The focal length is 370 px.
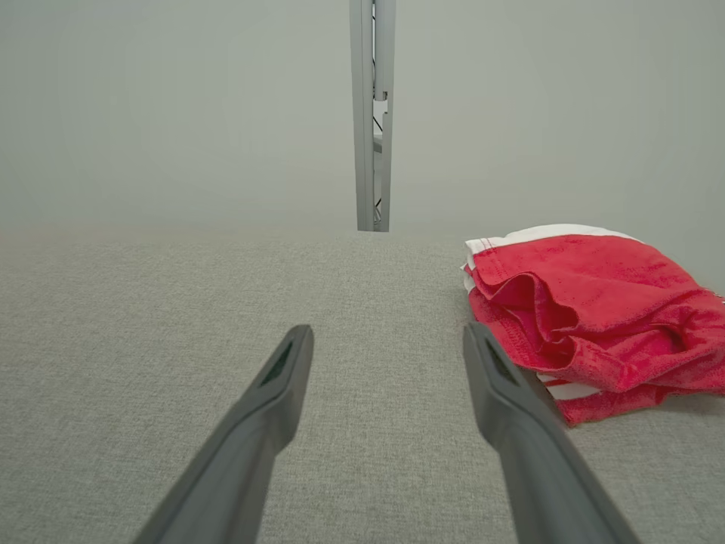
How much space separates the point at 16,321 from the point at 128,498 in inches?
9.04

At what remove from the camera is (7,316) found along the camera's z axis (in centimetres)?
32.6

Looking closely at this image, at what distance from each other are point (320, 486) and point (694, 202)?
0.77 meters

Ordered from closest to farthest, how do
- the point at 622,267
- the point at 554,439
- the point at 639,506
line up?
the point at 554,439 → the point at 639,506 → the point at 622,267

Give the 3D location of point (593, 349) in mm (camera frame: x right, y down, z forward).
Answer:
(121, 41, 187)

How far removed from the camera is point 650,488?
17.4 centimetres

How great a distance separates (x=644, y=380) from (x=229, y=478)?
221 mm

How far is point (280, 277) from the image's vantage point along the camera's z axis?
0.35 meters

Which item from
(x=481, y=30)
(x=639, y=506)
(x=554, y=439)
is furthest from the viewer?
(x=481, y=30)

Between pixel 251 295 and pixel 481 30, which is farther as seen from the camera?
pixel 481 30

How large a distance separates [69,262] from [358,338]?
33.7 cm

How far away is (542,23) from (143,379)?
0.63 meters

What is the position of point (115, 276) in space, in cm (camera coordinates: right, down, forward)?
(-24.0, 0.5, 36.9)

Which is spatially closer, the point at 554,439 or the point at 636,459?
the point at 554,439

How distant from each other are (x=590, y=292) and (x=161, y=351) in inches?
11.33

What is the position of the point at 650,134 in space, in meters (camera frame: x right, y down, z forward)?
(0.462, -0.220, 0.563)

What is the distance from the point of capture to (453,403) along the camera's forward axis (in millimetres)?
220

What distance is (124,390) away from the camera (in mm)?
243

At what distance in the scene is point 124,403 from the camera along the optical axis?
23.4cm

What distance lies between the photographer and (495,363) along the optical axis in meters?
0.09

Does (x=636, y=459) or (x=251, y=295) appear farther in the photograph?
(x=251, y=295)

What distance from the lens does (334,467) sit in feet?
0.63

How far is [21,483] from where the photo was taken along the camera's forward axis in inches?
7.63
